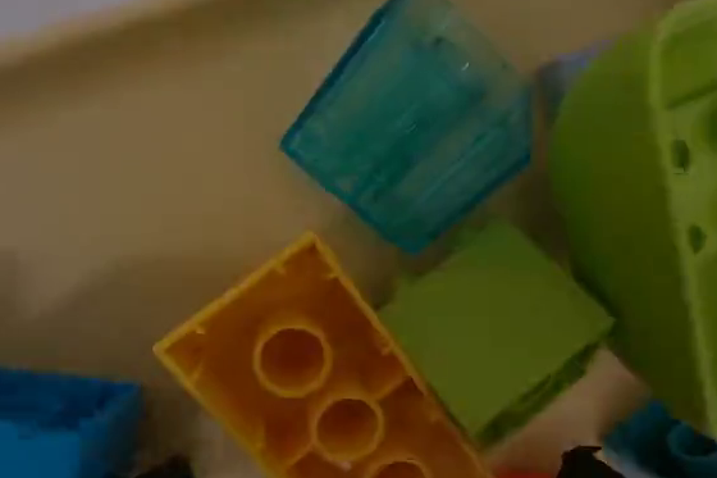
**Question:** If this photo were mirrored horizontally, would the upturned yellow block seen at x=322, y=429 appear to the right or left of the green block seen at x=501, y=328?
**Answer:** right

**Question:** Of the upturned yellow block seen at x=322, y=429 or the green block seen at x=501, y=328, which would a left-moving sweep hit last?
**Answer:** the upturned yellow block

